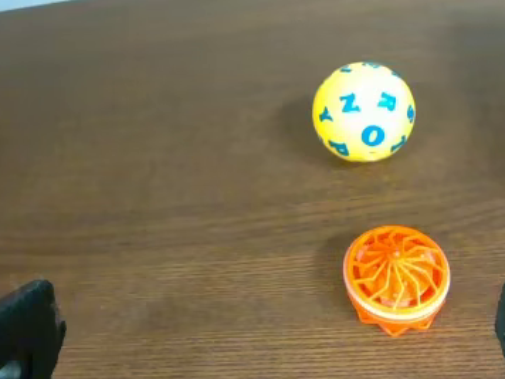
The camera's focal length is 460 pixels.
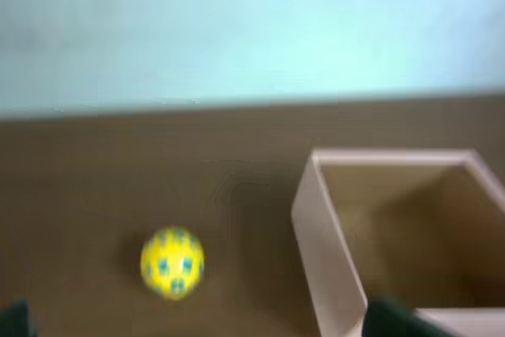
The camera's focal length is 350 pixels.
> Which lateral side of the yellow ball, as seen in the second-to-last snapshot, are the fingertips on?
left
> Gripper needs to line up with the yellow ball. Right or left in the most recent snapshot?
left
